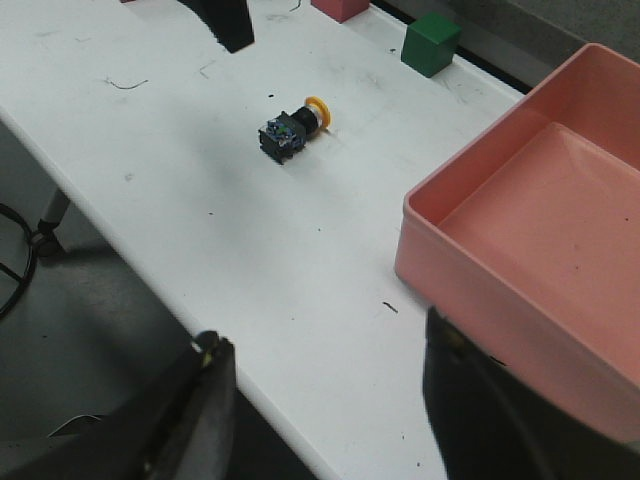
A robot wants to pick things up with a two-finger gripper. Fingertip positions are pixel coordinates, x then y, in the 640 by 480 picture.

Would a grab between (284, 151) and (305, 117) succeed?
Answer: No

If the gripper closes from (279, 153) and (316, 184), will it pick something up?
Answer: No

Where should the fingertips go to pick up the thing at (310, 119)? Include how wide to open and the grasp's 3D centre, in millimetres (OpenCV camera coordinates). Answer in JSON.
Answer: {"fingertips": [[293, 109], [334, 134]], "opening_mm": 59, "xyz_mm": [-4, -120, 553]}

